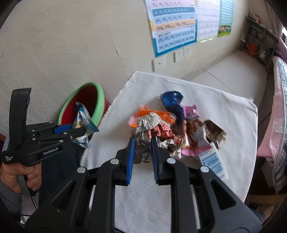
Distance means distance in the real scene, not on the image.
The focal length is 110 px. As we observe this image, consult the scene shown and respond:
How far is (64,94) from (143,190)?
1.679ft

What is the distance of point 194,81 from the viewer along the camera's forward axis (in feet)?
3.070

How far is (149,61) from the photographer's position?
22.57 inches

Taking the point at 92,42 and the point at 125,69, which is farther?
the point at 125,69

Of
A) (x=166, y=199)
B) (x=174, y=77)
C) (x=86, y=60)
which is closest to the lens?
(x=166, y=199)

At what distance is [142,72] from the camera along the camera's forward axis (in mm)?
436

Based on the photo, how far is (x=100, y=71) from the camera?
46.9 centimetres

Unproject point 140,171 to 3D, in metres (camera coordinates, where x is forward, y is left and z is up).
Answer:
(0.256, 0.005, -0.153)

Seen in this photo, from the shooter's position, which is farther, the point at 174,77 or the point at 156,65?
the point at 174,77

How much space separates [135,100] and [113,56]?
0.255 meters

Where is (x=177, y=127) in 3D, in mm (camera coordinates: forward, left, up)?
(267, -87, -39)

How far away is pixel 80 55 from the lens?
35.6 centimetres

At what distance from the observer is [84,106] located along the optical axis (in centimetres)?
19.0

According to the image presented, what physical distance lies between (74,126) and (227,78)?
1336 millimetres

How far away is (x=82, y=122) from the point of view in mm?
185

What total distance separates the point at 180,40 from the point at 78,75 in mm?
618

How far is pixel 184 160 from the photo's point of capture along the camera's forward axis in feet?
0.815

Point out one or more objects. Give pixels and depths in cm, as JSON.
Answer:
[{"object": "crumpled paper wad", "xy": [152, 129], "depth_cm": 12.8}, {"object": "worktop", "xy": [224, 110], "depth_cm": 28.9}]
